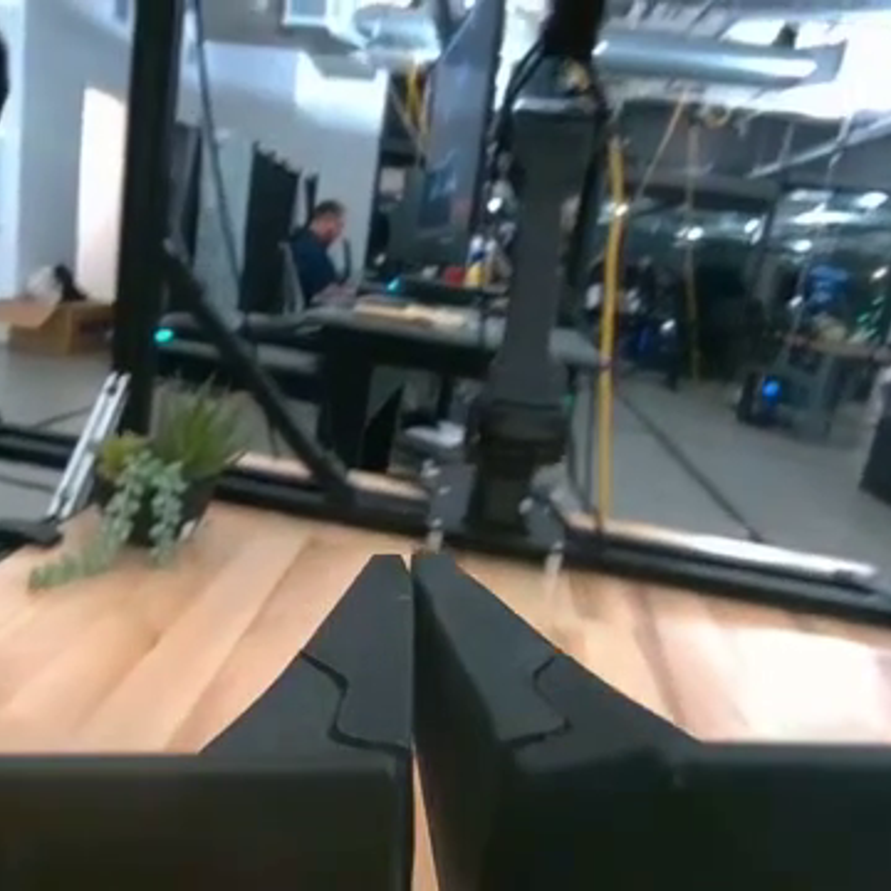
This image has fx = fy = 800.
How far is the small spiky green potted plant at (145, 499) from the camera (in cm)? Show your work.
Physical size ≈ 9.0 cm
Endpoints: (95, 468), (192, 528)
Size in the image = √((192 - 95)² + (528 - 468)²) = 114 px
Distance = focal length × physical size / size in the image = 800 × 9.0 / 114 = 63.2 cm
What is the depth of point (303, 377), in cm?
126.3
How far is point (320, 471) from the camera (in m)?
0.758
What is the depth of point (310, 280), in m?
5.033
